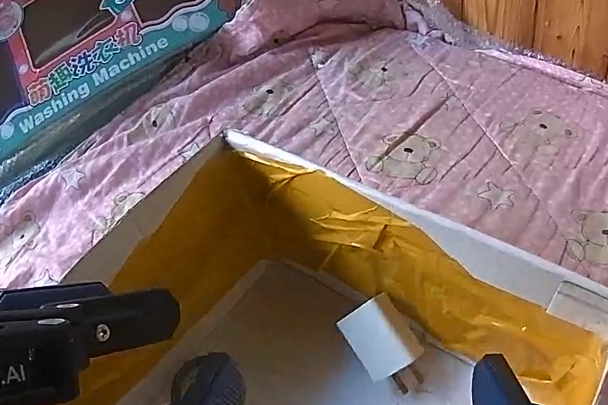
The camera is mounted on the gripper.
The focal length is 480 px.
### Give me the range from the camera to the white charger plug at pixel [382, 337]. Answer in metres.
It's 0.273 metres away.

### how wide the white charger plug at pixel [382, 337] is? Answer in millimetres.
Looks like 35 millimetres.

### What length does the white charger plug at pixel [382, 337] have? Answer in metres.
Approximately 0.059 metres.

